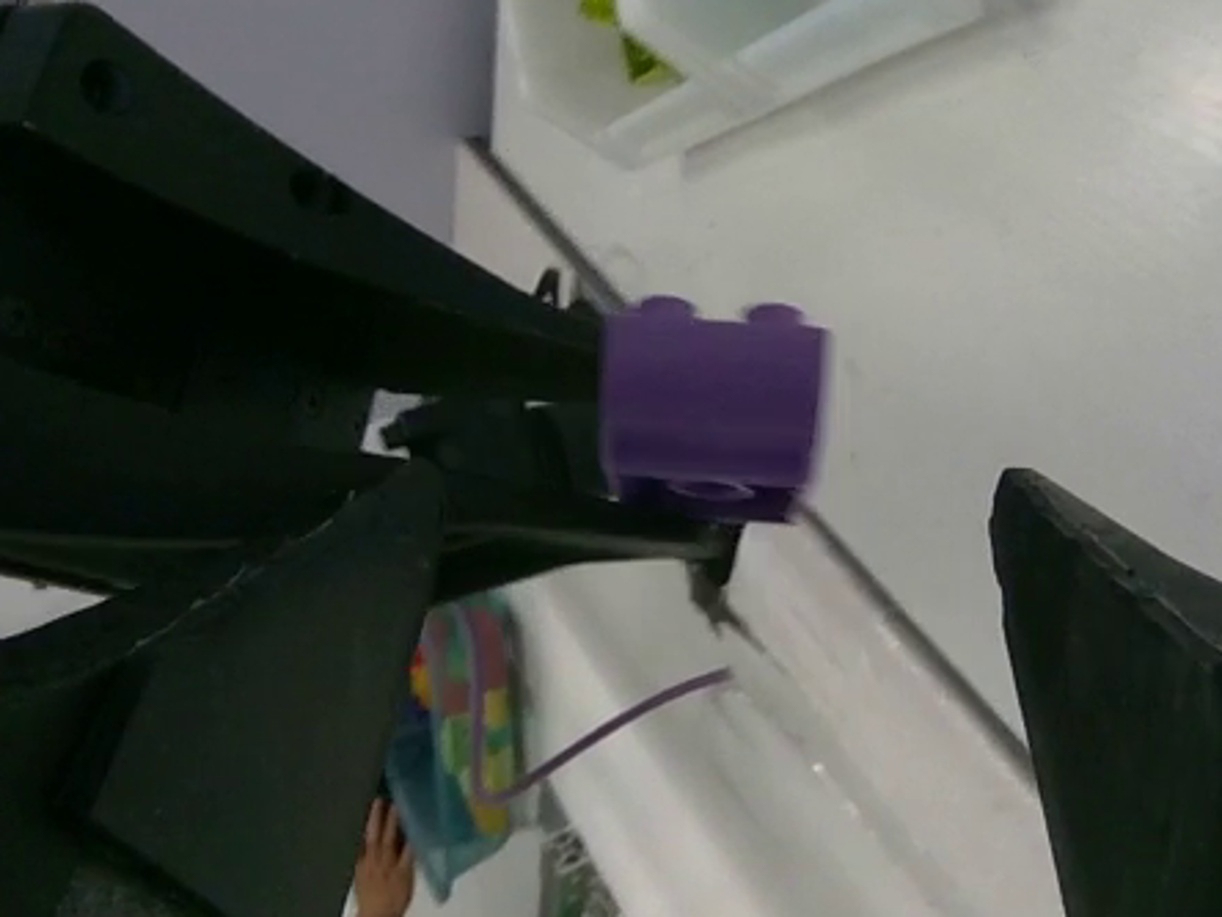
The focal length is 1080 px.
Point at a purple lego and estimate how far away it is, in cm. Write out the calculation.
Location: (708, 400)
Endpoints: (602, 402), (819, 416)
Size in pixels = √((819 − 602)² + (416 − 402)²) = 217 px
Physical size ≈ 3.0 cm
Distance from the camera = focal length × physical size / size in pixels = 1080 × 3.0 / 217 = 14.9 cm
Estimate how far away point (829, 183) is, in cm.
45.2
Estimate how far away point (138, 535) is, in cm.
13.9
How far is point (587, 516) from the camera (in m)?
0.174
